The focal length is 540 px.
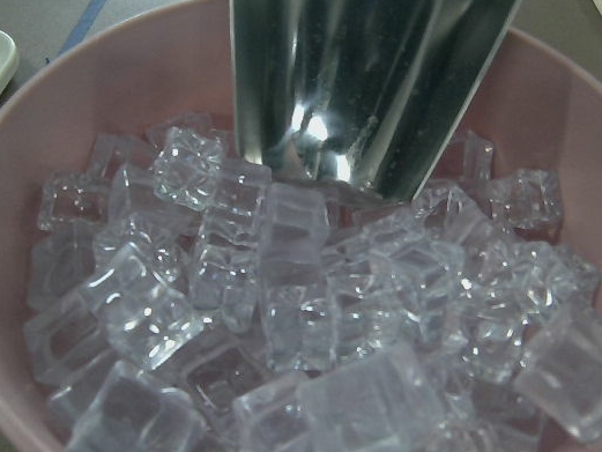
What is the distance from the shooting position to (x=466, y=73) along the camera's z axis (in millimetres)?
176

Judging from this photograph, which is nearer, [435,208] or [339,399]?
[339,399]

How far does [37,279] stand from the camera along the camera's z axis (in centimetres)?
16.5

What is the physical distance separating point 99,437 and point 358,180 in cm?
12.1

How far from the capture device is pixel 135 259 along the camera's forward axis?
0.563 feet

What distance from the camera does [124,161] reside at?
0.197m

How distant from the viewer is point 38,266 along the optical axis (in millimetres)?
168

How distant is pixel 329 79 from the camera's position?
7.35 inches

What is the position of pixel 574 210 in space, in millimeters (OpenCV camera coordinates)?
(95, -5, 186)

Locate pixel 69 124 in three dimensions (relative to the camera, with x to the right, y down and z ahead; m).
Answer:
(-0.080, -0.035, 0.185)

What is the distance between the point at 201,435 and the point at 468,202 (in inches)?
4.66

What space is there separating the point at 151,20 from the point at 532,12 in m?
0.290

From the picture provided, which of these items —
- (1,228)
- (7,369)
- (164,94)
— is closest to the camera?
(7,369)

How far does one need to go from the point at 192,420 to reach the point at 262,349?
29 mm

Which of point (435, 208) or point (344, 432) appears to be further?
point (435, 208)

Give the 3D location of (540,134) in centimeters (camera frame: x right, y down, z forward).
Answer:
(8.8, -3.4, 19.9)

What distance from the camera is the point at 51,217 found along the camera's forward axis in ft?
0.583

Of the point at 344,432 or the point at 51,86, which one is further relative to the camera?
the point at 51,86

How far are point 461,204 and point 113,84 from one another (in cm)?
13.3

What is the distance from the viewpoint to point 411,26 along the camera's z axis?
0.172 meters

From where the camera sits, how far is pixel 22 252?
0.165 meters

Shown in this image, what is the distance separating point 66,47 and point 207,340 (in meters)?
0.267

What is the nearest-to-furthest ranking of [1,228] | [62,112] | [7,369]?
[7,369]
[1,228]
[62,112]
